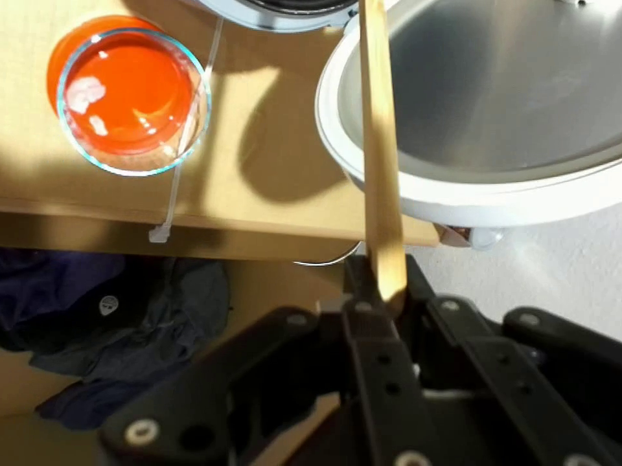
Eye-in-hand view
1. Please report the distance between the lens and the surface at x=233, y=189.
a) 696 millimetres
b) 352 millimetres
a
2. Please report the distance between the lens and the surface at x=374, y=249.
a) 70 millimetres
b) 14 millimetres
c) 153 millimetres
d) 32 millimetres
c
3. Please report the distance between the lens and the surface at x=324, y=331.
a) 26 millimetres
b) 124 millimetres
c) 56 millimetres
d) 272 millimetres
b
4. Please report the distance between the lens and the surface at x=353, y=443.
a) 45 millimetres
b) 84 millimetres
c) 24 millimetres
b
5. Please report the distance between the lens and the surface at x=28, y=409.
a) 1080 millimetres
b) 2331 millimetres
a
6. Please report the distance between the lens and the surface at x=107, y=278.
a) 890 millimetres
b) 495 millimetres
a
